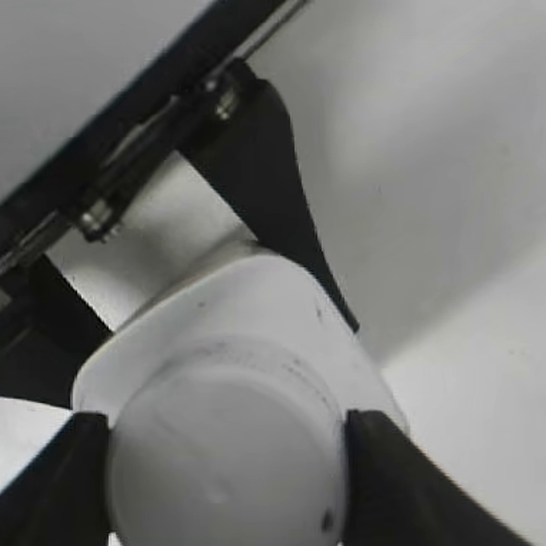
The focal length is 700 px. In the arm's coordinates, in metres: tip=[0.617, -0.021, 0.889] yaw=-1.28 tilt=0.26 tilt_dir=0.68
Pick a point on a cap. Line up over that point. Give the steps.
Cap: at (222, 493)
Going straight down, the gripper lands at: (229, 464)
Offset right in the picture ≈ 0.000 m
Offset up in the picture ≈ 0.004 m
Picture right, in the arm's axes = (cos(yaw), sin(yaw)) = (cos(-1.28), sin(-1.28)) = (0.287, -0.958)
Picture up, in the arm's axes = (-sin(yaw), cos(yaw)) = (0.958, 0.287)
Move = offset right · picture right + offset up · picture up = 0.000 · (0.287, -0.958) + 0.004 · (0.958, 0.287) = (0.004, 0.001) m
New position = tip + move = (0.617, -0.021) + (0.004, 0.001) = (0.621, -0.020) m
Length of the move = √(0.004² + 0.001²) = 0.004 m
Lined up before the move (within 0.02 m)? 0.004 < 0.02, so yes
